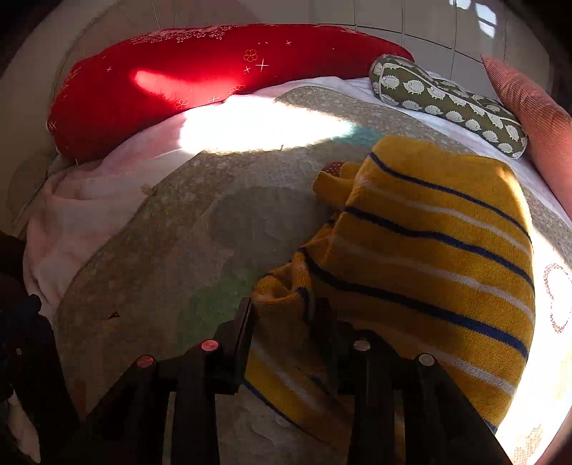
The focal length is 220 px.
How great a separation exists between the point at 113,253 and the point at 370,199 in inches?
10.28

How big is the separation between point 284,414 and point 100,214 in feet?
1.15

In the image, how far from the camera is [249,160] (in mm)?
258

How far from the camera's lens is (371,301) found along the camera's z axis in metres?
0.10

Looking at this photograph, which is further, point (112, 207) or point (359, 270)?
point (112, 207)

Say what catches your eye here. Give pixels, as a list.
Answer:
- yellow striped sweater (439,250)

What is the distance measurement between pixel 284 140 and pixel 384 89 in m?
0.28

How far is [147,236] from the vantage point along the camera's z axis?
8.29 inches

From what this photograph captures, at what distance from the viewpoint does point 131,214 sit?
23.4 centimetres

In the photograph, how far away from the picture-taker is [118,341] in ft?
0.46

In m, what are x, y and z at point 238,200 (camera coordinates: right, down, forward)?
(-0.045, -0.049, 0.223)

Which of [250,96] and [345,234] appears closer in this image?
[345,234]

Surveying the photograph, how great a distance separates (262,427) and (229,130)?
14.92 inches

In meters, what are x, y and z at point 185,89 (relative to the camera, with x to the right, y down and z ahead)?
(-0.209, -0.340, 0.352)

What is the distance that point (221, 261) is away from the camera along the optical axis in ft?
0.61

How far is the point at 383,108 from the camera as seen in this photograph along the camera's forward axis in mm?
307

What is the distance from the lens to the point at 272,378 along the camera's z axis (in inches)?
4.14

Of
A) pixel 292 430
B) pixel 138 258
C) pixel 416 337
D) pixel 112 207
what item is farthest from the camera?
pixel 112 207
